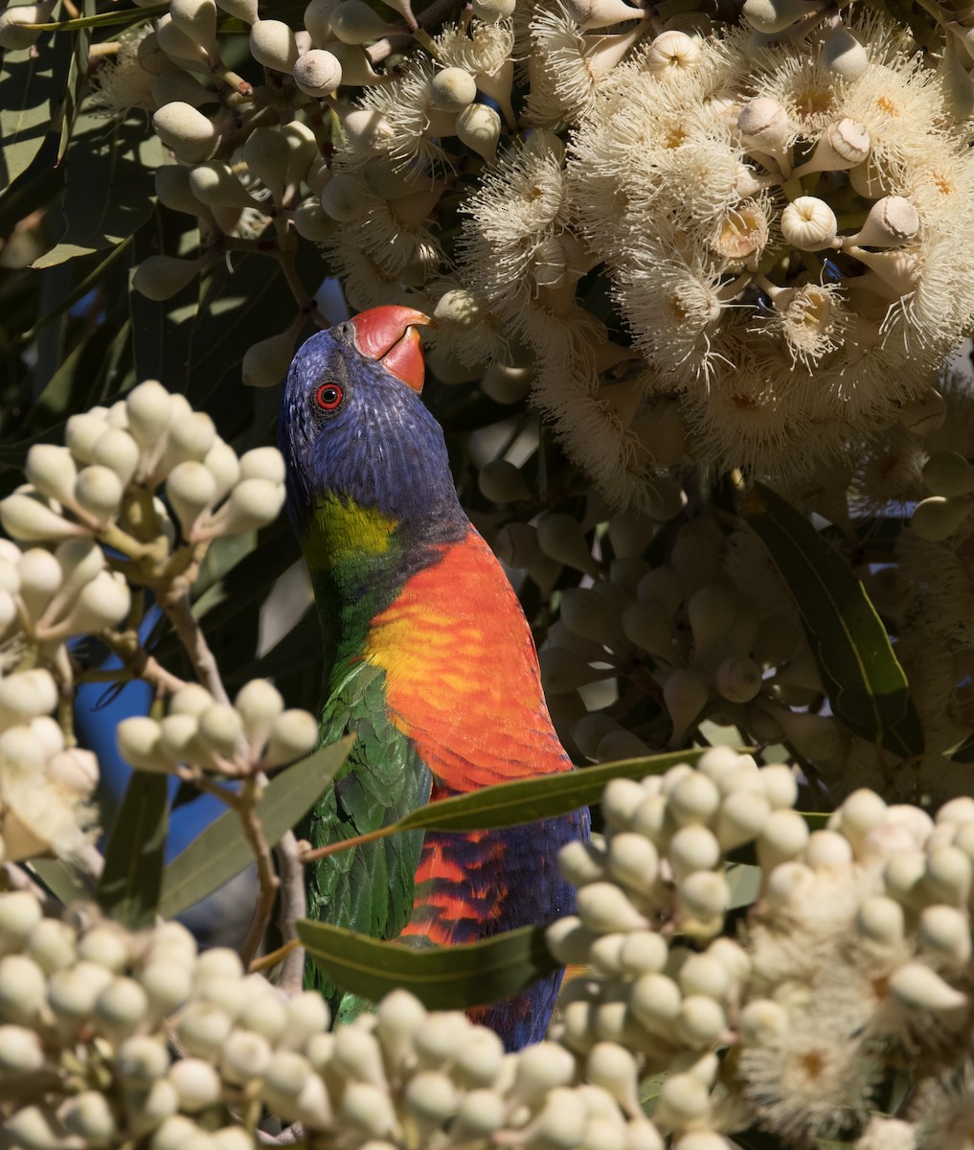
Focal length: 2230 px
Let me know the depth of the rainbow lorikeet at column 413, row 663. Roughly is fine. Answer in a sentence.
From where the picture was taken, the rainbow lorikeet at column 413, row 663 is about 24 in away.
